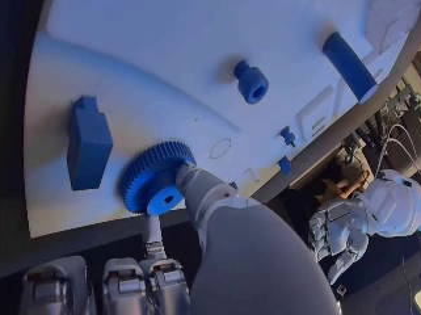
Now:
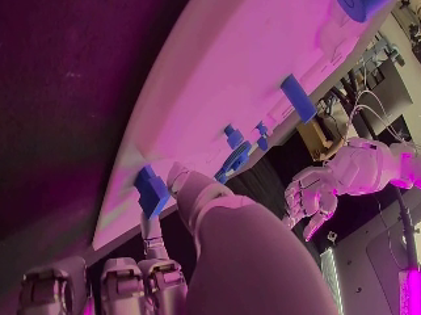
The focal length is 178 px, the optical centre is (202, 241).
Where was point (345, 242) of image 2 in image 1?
[354, 297]
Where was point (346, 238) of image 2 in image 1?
[356, 293]
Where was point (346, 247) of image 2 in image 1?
[355, 303]
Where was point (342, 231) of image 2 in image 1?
[353, 286]
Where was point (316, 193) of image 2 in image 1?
[344, 229]
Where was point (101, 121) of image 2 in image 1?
moved
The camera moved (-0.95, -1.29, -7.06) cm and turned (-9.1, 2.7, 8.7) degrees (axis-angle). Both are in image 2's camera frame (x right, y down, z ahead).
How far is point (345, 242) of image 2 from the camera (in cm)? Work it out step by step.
Match in image 1: (354, 297)
Lens distortion: too large to triangulate
Estimated depth ≈ 246.8 cm
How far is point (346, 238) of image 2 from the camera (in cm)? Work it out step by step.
Match in image 1: (356, 293)
Lens distortion: too large to triangulate
Estimated depth ≈ 250.0 cm
